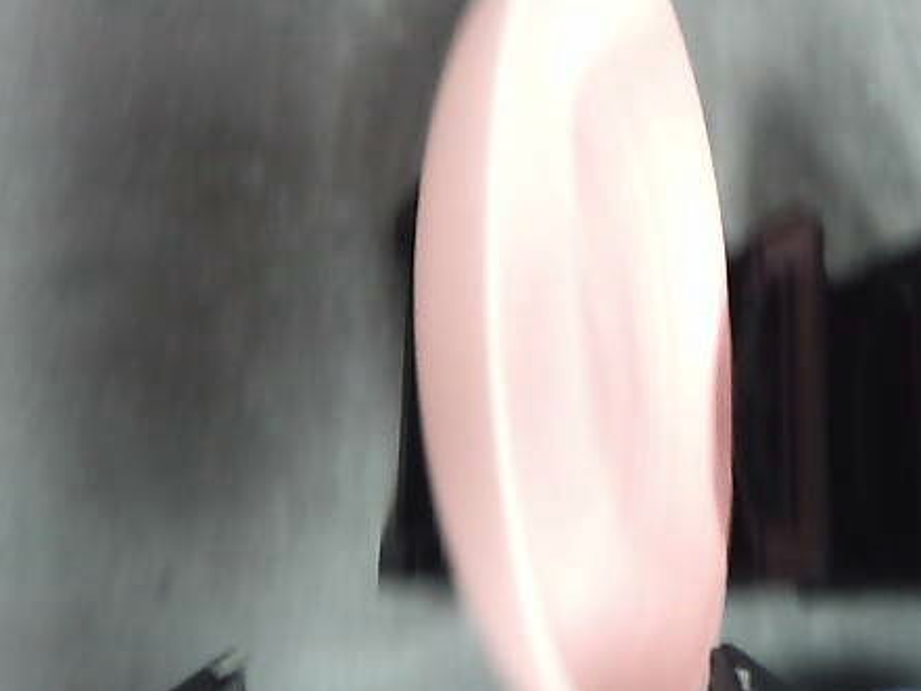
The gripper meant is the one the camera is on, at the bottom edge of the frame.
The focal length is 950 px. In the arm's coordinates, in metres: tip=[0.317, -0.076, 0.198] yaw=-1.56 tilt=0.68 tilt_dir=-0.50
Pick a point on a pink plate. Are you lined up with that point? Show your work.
Pink plate: at (575, 349)
Spot straight below the gripper: (273, 674)
Gap right in the image ≈ 0.066 m
Gap up in the image ≈ 0.086 m
Image right, in the arm's axes = (cos(yaw), sin(yaw)) = (cos(-1.56), sin(-1.56)) = (0.011, -1.000)
Image up, in the arm's axes = (-sin(yaw), cos(yaw)) = (1.000, 0.011)
Move = gap right · image right + gap up · image up = 0.066 · (0.011, -1.000) + 0.086 · (1.000, 0.011) = (0.087, -0.065) m
Goal = tip + move = (0.317, -0.076) + (0.087, -0.065) = (0.404, -0.141) m
Length of the move = √(0.087² + (-0.065)²) = 0.109 m
Lined up (within 0.02 m)? 0.109 ≥ 0.02, so no
